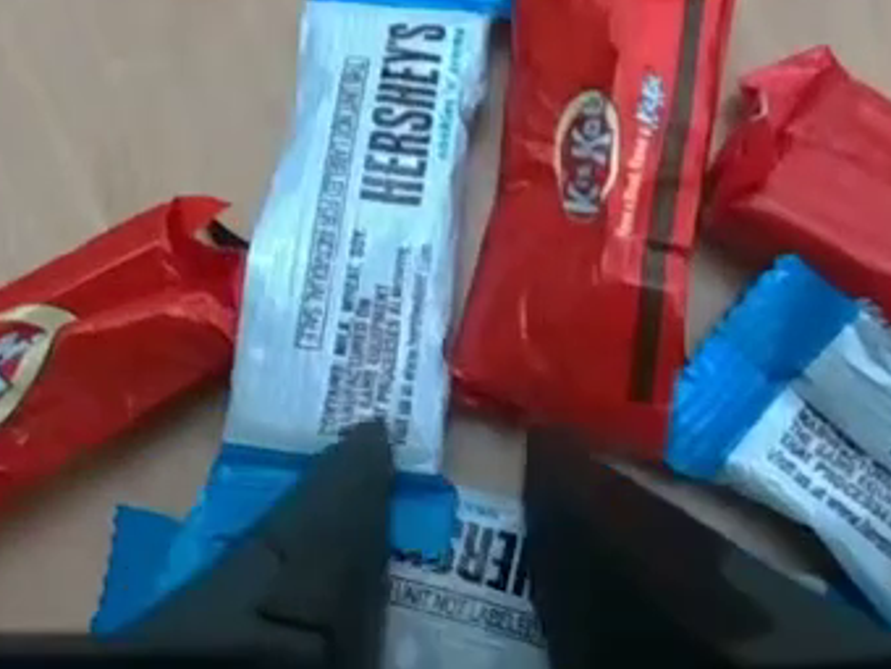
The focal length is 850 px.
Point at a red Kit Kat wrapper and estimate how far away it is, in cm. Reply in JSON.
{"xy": [569, 342], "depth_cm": 10.8}
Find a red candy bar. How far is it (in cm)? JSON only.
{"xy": [27, 376], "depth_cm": 11.5}
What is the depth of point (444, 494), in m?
0.109
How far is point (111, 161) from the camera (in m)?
0.141
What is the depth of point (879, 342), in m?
0.103
